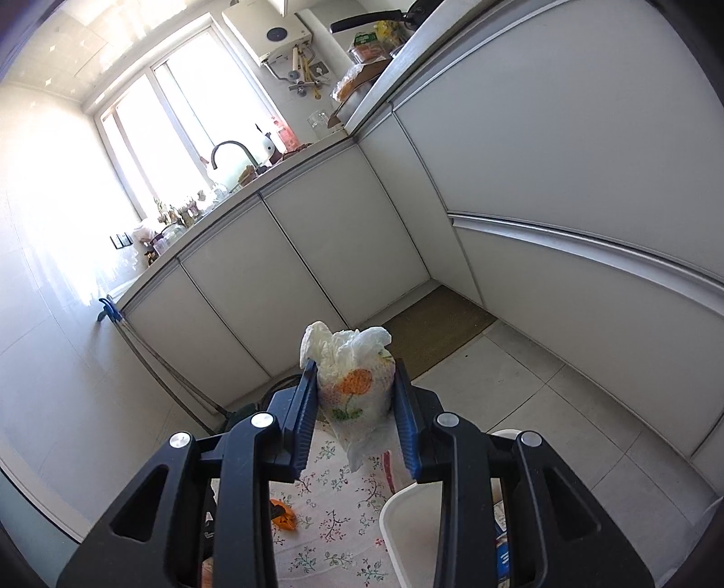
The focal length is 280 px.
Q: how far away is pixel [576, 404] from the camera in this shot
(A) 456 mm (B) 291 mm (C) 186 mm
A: (A)
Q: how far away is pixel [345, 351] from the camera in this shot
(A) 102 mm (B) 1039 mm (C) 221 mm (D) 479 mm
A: (A)
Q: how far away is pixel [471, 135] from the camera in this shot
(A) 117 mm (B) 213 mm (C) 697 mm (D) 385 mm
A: (D)
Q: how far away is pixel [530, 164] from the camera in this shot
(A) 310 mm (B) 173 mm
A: (A)
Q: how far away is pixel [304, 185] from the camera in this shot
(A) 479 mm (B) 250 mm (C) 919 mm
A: (C)
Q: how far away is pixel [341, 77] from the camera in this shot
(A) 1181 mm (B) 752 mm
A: (A)
